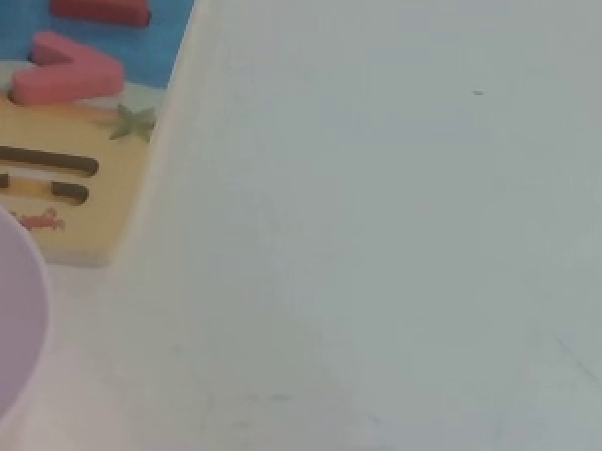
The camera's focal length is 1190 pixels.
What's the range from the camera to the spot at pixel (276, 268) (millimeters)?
Close to 355 mm.
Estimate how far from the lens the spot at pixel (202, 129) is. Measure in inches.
The depth is 16.2 in.
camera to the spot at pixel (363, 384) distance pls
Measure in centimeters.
I'd estimate 31.9 cm.
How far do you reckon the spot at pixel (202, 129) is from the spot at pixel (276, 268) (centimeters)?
It's about 7.7 cm.
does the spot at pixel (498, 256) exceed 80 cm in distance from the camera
nope
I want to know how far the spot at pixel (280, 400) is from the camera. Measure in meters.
Around 0.313 m.
